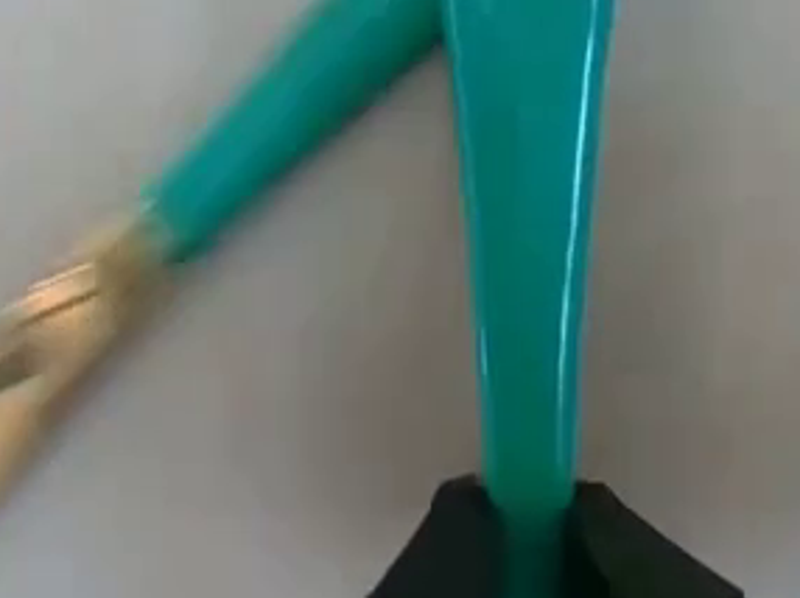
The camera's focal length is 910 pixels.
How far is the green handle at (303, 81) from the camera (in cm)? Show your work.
Real size ≈ 1.0 cm
Opposite edges: (275, 56), (345, 119)
Size in pixels = √((345 − 275)² + (119 − 56)²) = 94 px
Distance from the camera = focal length × real size / size in pixels = 910 × 1.0 / 94 = 9.7 cm
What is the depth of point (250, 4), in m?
0.104
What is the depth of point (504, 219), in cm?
9.4
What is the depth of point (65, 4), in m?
0.104
